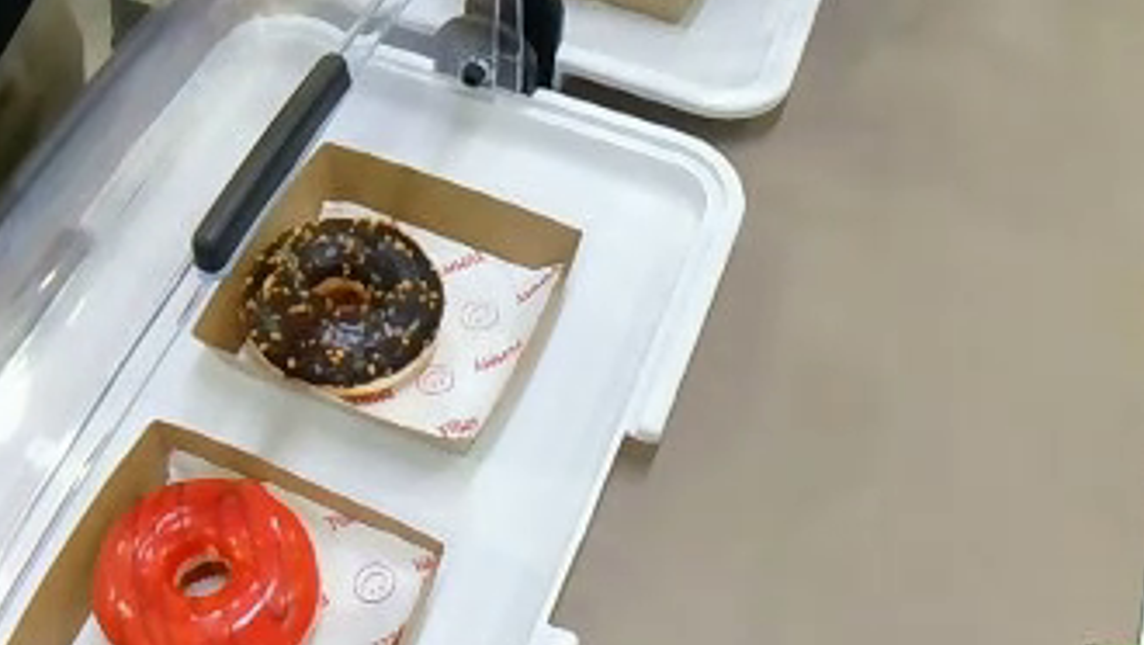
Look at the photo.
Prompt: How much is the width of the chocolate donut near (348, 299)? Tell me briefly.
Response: About 0.090 m, judging by the image.

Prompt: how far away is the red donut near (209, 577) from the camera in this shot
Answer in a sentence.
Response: It's 0.489 m away.

